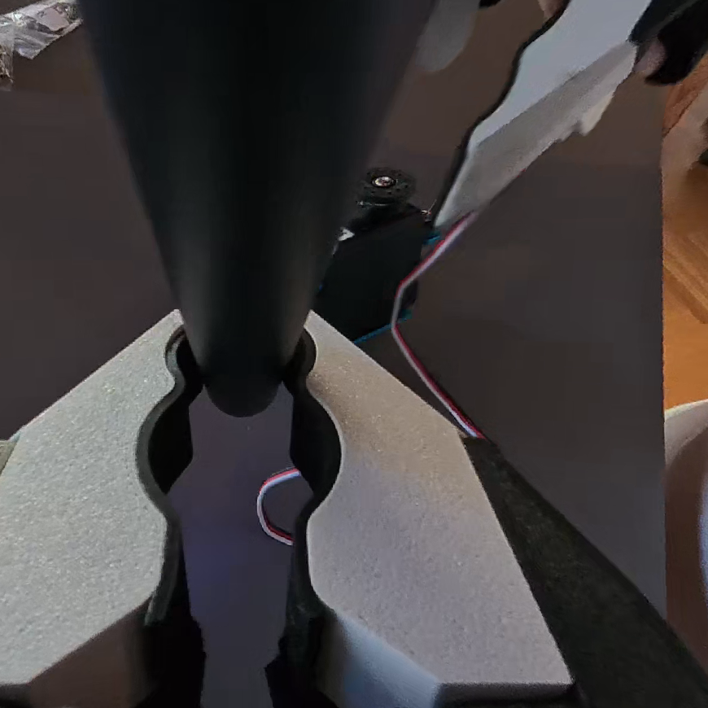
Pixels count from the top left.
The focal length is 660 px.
Let me know the depth of the point at column 517, row 0.
A. 0.466 metres
B. 0.252 metres
Answer:
A
Let me know the depth of the point at column 500, row 392.
A. 0.181 metres
B. 0.128 metres
C. 0.361 metres
D. 0.255 metres
Answer:
D
Let me know the depth of the point at column 42, row 404.
A. 0.192 metres
B. 0.279 metres
Answer:
A
Let me know the depth of the point at column 697, row 159.
A. 2.707 metres
B. 4.160 metres
Answer:
A
Let me know the depth of the point at column 627, row 551.
A. 0.109 metres
B. 0.051 metres
C. 0.231 metres
Answer:
C
Let me know the depth of the point at column 229, row 438.
A. 0.358 metres
B. 0.206 metres
Answer:
B
Please tell me the depth of the point at column 490, row 273 as seen from the camera.
A. 0.446 metres
B. 0.193 metres
C. 0.293 metres
D. 0.679 metres
Answer:
C
Not the pixel distance, the real one: how far is the point at column 517, row 0 from the point at column 490, row 273?
A. 0.465 metres
B. 0.156 metres
C. 0.090 metres
D. 0.269 metres
Answer:
D
